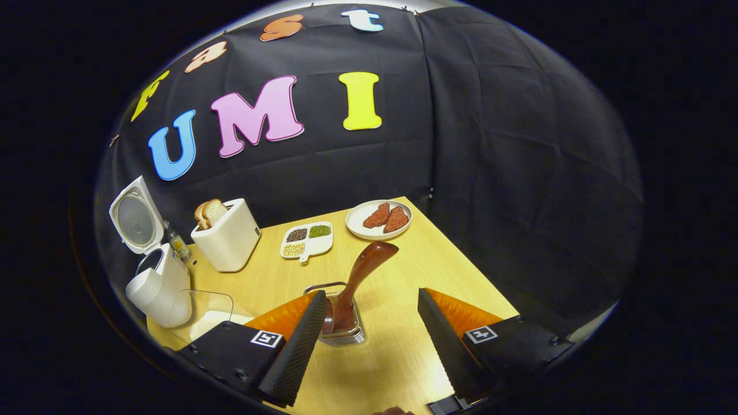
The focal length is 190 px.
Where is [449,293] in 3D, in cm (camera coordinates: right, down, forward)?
(14.9, 17.4, 29.4)

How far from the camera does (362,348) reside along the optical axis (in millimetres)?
217

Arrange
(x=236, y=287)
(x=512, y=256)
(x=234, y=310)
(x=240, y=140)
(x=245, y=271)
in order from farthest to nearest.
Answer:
1. (x=512, y=256)
2. (x=240, y=140)
3. (x=245, y=271)
4. (x=236, y=287)
5. (x=234, y=310)

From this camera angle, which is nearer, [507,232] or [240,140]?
[240,140]

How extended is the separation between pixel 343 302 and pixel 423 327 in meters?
0.153

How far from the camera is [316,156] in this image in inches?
25.98

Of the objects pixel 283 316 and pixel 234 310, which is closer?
pixel 283 316

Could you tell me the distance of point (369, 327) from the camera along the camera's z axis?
25.6 cm

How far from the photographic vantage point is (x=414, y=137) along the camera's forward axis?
2.491 feet

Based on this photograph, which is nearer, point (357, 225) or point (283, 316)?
point (283, 316)

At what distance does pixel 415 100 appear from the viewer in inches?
26.40

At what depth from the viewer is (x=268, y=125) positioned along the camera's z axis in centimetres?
53.4

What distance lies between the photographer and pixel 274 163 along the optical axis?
0.612 metres

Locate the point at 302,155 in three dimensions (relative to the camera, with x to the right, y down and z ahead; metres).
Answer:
(-0.256, -0.245, 0.639)

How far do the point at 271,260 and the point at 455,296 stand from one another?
1.508 ft

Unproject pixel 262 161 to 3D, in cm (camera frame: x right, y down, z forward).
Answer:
(-41.1, -22.0, 58.9)

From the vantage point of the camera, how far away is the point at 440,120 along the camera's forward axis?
0.724 m

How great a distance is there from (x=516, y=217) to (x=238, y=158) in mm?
1118

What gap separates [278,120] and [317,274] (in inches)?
23.84

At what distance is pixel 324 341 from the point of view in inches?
7.74

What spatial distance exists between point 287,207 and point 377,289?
0.553 metres

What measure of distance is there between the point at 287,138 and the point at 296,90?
0.724 feet

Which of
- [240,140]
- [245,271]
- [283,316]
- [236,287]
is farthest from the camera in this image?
[240,140]
